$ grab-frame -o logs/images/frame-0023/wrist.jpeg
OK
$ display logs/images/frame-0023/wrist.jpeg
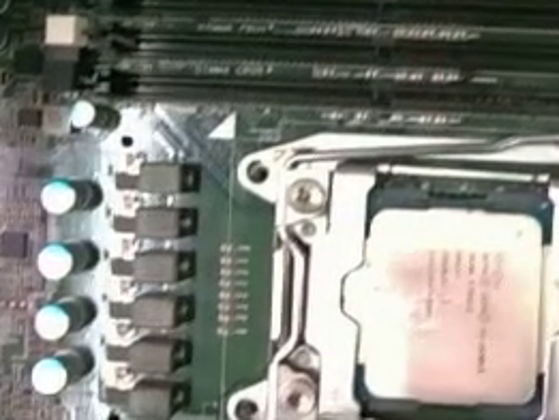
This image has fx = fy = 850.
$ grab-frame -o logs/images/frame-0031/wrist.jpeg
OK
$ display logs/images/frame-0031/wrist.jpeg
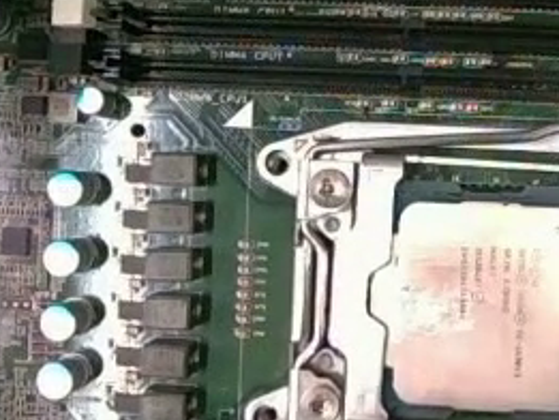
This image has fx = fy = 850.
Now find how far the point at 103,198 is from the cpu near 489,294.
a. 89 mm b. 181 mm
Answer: a
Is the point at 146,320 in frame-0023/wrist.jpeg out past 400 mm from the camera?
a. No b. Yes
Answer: a
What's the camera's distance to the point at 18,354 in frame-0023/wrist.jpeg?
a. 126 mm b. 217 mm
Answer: b
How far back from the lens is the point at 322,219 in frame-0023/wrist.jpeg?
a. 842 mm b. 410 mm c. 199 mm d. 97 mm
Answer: c
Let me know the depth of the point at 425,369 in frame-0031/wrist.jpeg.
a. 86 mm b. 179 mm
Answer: b
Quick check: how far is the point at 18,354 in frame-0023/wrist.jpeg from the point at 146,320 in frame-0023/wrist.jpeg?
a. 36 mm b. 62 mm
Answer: a
